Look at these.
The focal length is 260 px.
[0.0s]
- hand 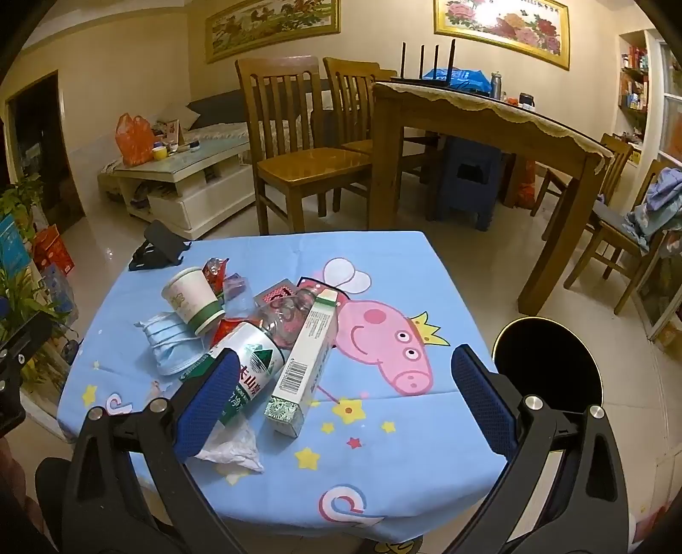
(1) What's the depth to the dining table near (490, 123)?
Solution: 61.4 centimeters.
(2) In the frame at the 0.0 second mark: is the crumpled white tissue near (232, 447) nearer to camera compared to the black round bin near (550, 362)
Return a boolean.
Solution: True
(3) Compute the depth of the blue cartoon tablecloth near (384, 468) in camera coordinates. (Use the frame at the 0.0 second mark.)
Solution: 19.3 centimeters.
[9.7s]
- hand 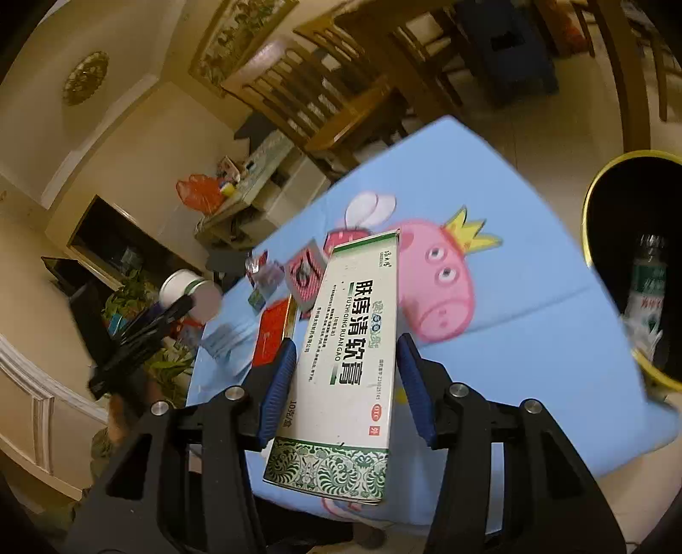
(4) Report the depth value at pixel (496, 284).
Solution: 17.1 centimeters.
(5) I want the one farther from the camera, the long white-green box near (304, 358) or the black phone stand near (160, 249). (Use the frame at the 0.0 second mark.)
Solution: The black phone stand.
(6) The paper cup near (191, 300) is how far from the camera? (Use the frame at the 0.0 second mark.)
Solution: 27.7 centimeters.
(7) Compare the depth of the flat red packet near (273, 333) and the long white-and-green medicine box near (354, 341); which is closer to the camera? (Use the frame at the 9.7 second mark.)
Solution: The long white-and-green medicine box.
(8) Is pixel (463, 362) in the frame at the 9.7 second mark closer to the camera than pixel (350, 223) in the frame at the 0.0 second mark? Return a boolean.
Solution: True
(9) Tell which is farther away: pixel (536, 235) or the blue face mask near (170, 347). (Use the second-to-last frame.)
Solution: Pixel (536, 235).
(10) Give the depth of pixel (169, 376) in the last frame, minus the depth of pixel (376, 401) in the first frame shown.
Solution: 45.4 centimeters.
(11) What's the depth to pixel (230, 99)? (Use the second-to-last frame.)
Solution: 229.2 centimeters.
